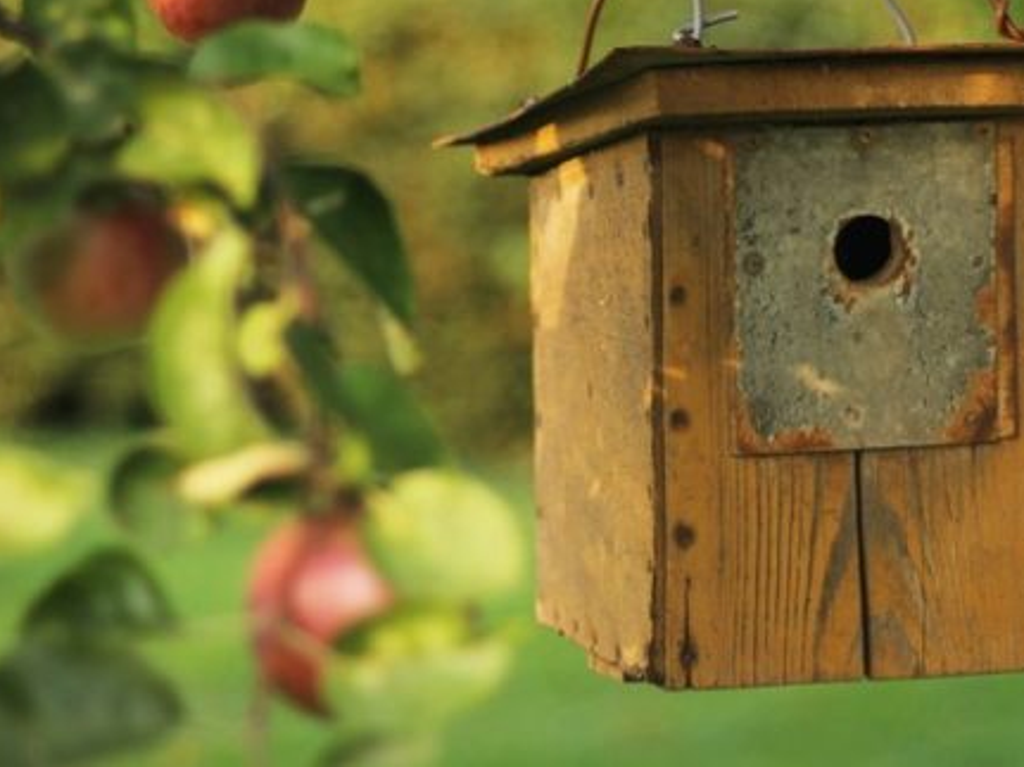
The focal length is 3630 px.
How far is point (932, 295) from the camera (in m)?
1.63
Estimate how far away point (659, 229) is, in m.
1.58
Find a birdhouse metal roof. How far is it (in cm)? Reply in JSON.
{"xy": [808, 91], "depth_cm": 155.8}
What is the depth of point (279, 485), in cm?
107.3
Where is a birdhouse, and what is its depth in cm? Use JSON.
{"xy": [806, 357], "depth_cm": 160.9}
